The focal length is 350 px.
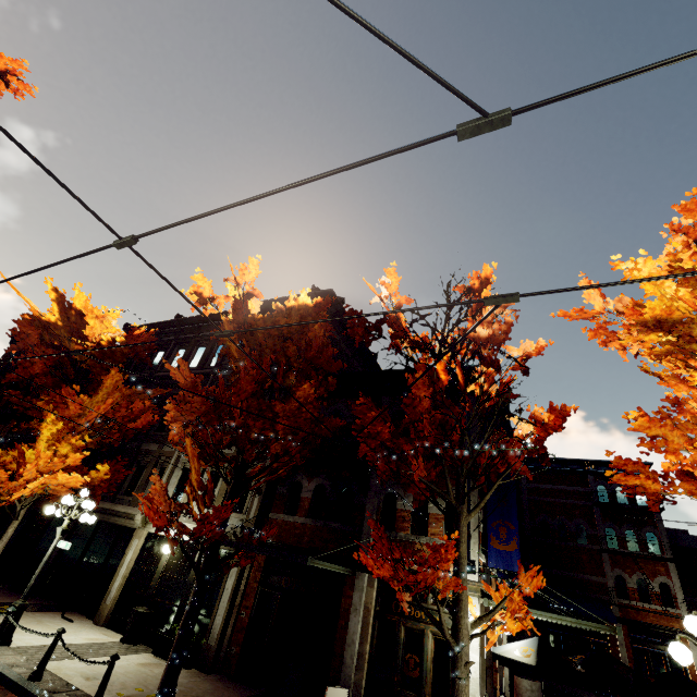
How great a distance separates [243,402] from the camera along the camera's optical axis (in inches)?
314

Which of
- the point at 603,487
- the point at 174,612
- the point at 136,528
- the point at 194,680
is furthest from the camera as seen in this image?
the point at 603,487

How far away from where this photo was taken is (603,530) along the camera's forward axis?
69.6ft

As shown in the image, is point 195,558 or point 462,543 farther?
point 195,558

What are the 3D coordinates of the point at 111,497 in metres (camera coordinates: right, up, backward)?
(-10.67, -6.70, -15.70)

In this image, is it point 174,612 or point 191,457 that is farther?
point 174,612

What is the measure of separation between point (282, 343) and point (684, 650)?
882cm

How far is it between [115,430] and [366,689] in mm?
12107

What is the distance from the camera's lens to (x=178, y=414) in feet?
25.0

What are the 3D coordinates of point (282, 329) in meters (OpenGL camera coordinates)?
(-1.79, 0.52, -9.45)

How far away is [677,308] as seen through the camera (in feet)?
19.6

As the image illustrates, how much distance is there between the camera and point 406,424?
661 centimetres

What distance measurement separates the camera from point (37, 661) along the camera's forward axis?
321 inches

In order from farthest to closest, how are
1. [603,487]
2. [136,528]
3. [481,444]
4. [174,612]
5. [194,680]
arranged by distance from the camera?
1. [603,487]
2. [136,528]
3. [174,612]
4. [194,680]
5. [481,444]

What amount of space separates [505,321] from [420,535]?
695 centimetres

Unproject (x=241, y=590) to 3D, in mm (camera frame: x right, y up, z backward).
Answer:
(-3386, -7648, -11000)

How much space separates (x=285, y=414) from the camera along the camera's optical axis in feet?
28.1

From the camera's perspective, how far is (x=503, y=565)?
890 centimetres

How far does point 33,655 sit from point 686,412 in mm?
14950

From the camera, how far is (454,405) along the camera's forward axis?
7.71m

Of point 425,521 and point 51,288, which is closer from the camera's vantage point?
point 425,521

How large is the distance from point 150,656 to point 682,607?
2493 centimetres

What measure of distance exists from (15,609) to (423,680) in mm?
10065
